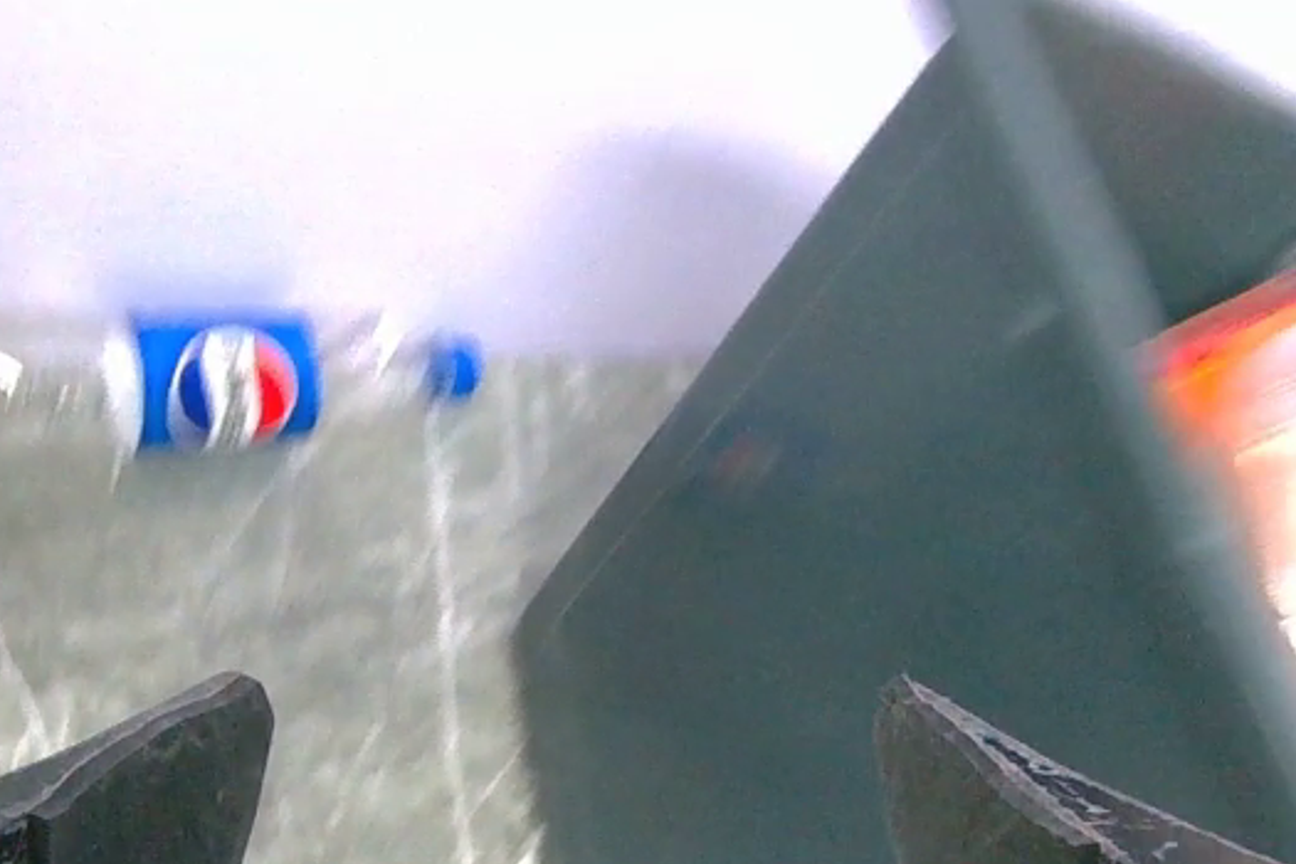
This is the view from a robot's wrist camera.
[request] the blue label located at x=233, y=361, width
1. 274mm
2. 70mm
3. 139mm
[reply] 2. 70mm
